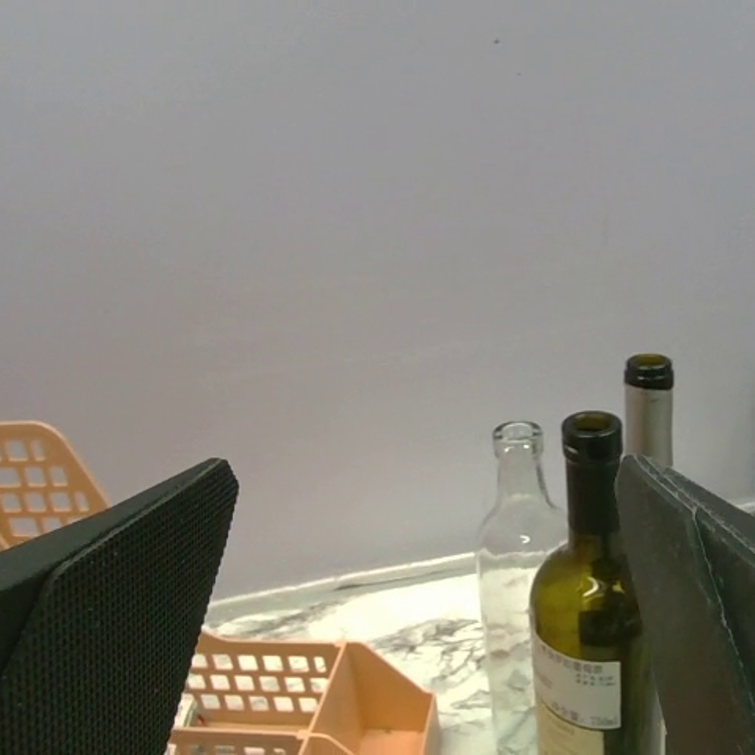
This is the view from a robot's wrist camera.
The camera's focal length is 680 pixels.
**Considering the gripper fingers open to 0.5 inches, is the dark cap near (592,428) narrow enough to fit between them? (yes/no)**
No.

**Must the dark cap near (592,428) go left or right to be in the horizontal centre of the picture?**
Left.

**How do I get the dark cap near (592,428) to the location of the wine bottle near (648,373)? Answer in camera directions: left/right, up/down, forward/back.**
Right: 1.8 inches, up: 1.1 inches and forward: 2.5 inches.

